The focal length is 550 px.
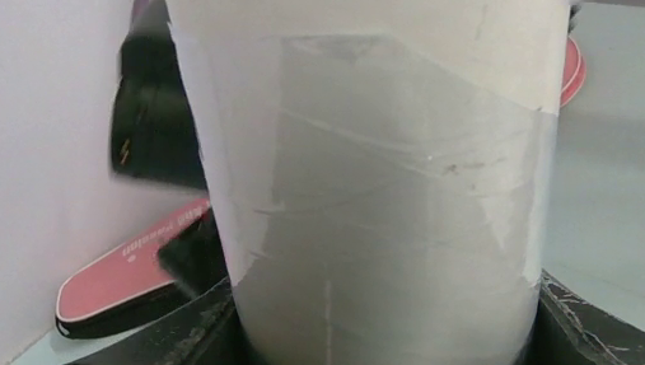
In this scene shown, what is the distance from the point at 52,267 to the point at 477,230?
703 millimetres

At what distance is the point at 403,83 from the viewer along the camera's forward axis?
6.5cm

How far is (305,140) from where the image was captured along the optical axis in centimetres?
7.2

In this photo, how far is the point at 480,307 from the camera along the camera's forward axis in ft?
0.278

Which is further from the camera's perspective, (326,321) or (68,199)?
(68,199)

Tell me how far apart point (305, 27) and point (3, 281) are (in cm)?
70.5

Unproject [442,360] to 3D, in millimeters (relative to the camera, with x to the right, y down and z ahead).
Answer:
(20, 29, 88)

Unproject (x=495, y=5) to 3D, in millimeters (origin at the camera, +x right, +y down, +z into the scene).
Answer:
(21, -21, 64)

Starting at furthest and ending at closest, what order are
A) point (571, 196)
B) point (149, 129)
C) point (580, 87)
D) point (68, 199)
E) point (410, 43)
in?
1. point (68, 199)
2. point (580, 87)
3. point (571, 196)
4. point (149, 129)
5. point (410, 43)

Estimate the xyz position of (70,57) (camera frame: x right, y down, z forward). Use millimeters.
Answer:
(-265, -133, 637)

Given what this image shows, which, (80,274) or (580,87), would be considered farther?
(80,274)

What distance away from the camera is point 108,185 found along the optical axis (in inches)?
27.56

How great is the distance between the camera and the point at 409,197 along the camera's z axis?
0.073 metres

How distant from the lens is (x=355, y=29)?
0.207 feet

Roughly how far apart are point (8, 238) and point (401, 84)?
68.7 cm

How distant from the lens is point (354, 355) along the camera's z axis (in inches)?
3.47

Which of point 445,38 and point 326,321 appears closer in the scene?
point 445,38

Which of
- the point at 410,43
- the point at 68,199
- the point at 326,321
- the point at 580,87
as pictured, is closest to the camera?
the point at 410,43

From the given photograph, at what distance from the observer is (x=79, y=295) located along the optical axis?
0.669 meters

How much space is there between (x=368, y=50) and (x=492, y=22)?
0.016 meters

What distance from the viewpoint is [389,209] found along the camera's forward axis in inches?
2.90

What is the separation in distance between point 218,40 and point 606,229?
1.580ft

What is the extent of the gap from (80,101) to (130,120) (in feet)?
1.639
